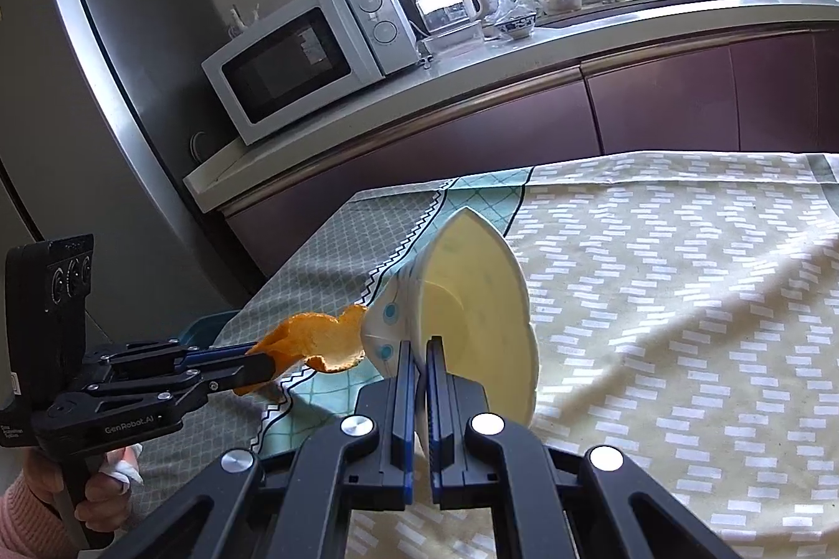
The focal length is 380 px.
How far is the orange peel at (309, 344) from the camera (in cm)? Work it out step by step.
True size ~ 3.3 cm
Endpoints: (304, 312), (313, 369)
Apparent size = sqrt((313 - 304)**2 + (369 - 312)**2) = 58 px
Distance from the camera = focal length * true size / apparent size = 380 * 3.3 / 58 = 21.6 cm
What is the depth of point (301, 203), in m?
0.682
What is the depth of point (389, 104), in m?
0.577
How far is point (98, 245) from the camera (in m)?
0.639
